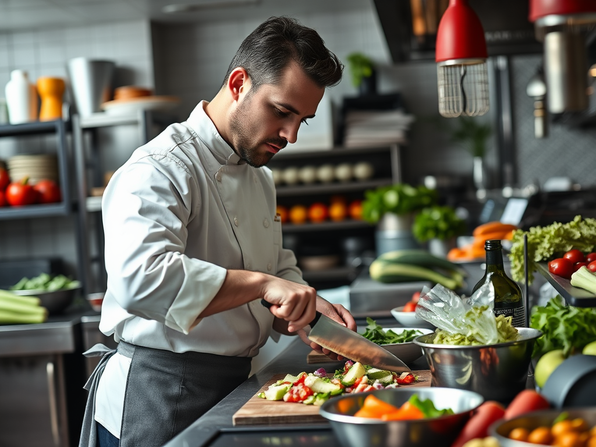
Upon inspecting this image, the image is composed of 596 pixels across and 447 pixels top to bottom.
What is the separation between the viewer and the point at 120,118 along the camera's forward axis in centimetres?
480

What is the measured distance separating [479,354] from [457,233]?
2507 mm

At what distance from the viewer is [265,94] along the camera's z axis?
1598 mm

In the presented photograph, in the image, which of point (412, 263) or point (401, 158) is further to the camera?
point (401, 158)

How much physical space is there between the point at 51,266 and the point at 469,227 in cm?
330

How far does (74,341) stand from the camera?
10.9ft

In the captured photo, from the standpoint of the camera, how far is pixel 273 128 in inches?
64.4

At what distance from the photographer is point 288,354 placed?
192 cm

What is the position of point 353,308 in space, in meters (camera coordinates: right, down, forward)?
(0.21, 0.32, 2.53)

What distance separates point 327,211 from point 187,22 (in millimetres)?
1989

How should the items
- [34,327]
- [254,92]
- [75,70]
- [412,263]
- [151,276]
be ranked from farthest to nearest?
[75,70] → [34,327] → [412,263] → [254,92] → [151,276]

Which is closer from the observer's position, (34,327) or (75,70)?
(34,327)

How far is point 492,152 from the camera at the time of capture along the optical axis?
18.0 ft

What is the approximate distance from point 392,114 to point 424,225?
1717 millimetres

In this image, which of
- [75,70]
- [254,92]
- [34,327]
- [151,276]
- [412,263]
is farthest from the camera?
[75,70]

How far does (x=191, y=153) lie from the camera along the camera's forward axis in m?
1.66

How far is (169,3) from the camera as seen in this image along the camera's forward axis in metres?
5.00

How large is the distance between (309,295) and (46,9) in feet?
14.8

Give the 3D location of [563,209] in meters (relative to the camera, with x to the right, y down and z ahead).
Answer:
(1.40, -0.08, 3.55)

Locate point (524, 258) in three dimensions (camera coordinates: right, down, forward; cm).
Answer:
(55, 9, 164)

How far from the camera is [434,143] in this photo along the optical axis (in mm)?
5512

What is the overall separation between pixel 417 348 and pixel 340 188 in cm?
349

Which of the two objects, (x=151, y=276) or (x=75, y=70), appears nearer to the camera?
(x=151, y=276)
